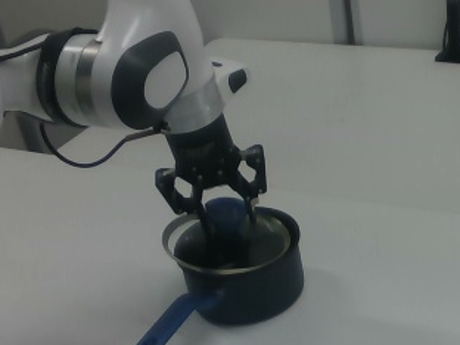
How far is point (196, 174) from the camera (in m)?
1.10
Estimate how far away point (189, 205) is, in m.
1.14
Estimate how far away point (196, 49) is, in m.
0.99
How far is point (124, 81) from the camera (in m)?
0.89
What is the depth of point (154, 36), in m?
0.92
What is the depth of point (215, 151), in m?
1.07
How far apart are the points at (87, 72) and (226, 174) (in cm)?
25.2
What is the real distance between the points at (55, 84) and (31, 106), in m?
0.04
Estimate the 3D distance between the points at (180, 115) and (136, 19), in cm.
13.3
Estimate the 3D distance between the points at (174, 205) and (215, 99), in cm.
16.9
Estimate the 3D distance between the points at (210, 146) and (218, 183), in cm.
7.6
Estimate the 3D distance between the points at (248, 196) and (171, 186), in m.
0.10
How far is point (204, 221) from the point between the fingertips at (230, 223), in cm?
3.8
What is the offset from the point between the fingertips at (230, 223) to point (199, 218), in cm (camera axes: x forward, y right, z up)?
-2.5, -3.7, 0.5
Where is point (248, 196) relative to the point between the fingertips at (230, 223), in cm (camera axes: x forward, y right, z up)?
-4.0, 2.7, 3.3
